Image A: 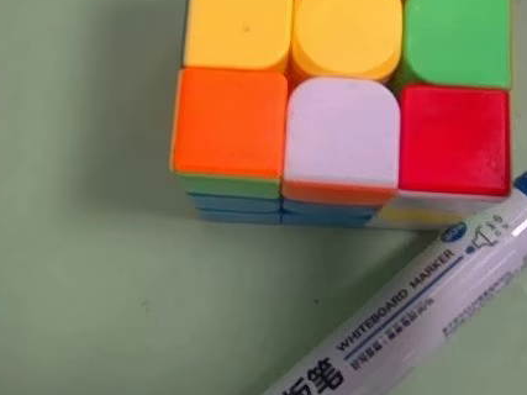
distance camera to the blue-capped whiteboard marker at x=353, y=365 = 16.4 cm
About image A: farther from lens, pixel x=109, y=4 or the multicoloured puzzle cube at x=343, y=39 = pixel x=109, y=4
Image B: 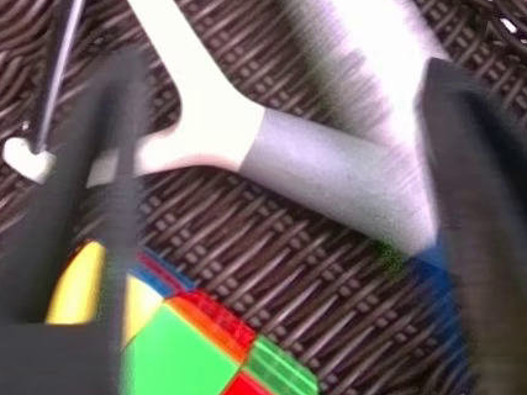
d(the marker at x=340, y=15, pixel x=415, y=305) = 7.7 cm
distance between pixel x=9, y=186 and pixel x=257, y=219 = 6.8 cm
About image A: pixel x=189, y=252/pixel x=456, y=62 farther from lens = pixel x=189, y=252
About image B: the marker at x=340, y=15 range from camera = 19.8 cm
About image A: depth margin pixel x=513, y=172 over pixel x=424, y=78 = 5.4 cm
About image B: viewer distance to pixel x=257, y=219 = 21.4 cm
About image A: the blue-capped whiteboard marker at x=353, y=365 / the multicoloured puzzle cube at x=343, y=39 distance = 6.7 cm
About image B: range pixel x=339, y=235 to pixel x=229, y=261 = 3.0 cm
